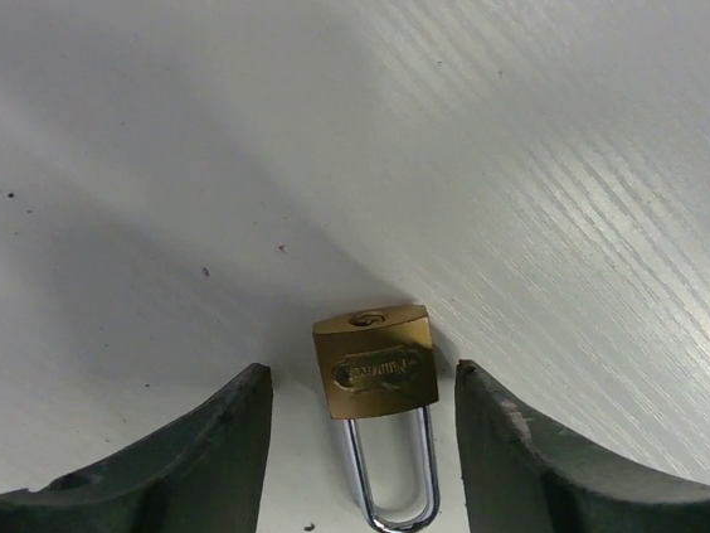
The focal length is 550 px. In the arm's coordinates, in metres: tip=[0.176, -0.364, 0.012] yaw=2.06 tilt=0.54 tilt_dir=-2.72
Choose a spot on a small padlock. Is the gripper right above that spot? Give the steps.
Small padlock: pixel (374, 343)
Spot straight below the gripper: (362, 372)
Offset right in the picture ≈ 0.002 m
Offset up in the picture ≈ 0.012 m
Picture right, in the arm's axes = (cos(yaw), sin(yaw)) = (cos(2.06), sin(2.06)) = (-0.470, 0.883)
Picture up, in the arm's axes = (-sin(yaw), cos(yaw)) = (-0.883, -0.470)
Move = offset right × picture right + offset up × picture up = 0.002 × (-0.470, 0.883) + 0.012 × (-0.883, -0.470) = (-0.012, -0.004) m
Target = tip + move = (0.176, -0.364) + (-0.012, -0.004) = (0.164, -0.368) m
Distance to move = √((-0.012)² + (-0.004)²) = 0.013 m
Lined up (within 0.02 m)? 0.013 < 0.02, so yes
